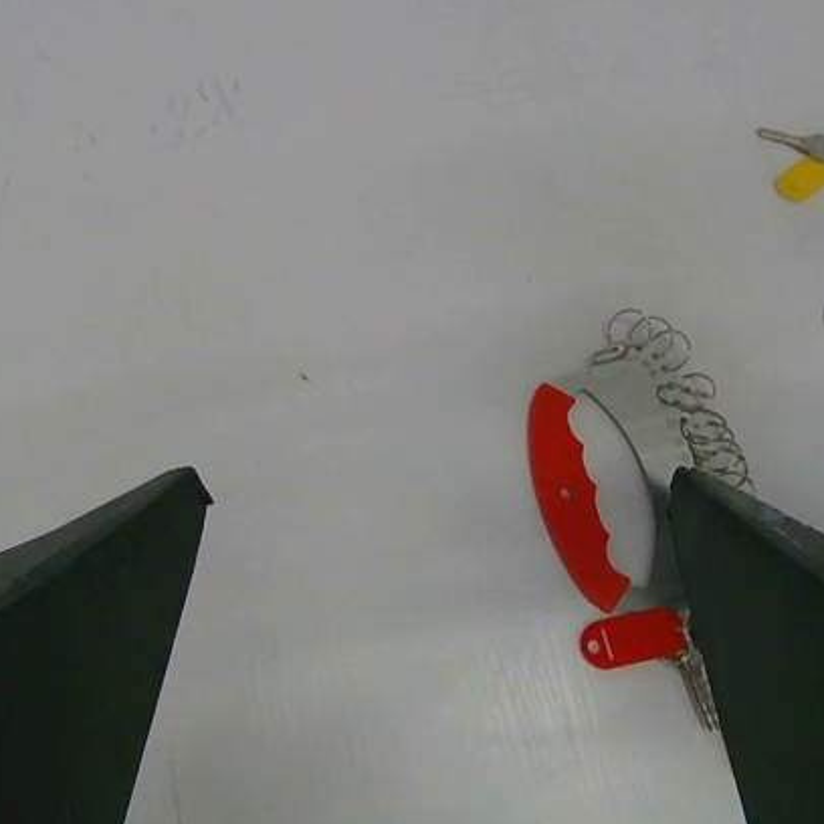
left or right from the fingertips to the yellow-tagged key at [808, 176] ... right
fingers to the yellow-tagged key at [808, 176] forward along the gripper's axis ... 321 millimetres
